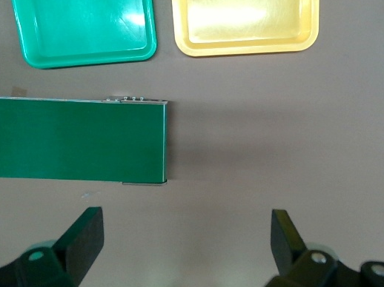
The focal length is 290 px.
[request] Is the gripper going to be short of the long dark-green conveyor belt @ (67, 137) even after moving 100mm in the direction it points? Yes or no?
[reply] yes
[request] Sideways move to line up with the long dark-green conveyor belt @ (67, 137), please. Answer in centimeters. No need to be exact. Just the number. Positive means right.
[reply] -24
